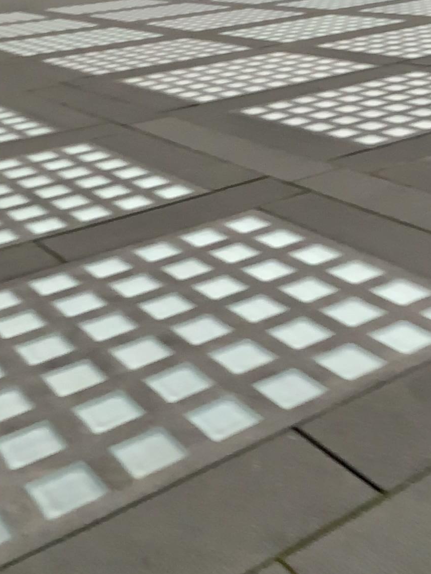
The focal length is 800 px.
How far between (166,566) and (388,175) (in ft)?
10.8

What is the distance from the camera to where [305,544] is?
2046mm

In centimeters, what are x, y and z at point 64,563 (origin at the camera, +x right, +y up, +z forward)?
(-37, -67, 204)

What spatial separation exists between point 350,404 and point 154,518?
0.77m

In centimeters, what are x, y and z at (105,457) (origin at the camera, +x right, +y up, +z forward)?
(-32, -50, 241)

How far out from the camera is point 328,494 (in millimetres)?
2204

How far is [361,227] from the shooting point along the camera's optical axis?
3.99 m

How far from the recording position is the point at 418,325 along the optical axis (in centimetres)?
304

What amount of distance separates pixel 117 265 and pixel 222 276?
519mm

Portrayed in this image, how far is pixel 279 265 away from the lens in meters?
3.62

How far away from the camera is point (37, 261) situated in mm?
3842

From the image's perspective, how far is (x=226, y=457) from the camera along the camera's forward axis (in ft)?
7.83

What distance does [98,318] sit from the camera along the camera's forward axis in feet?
10.7

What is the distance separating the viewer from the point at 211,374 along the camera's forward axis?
2.82 metres

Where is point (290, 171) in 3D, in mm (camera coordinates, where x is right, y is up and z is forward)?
(463, 715, 4936)
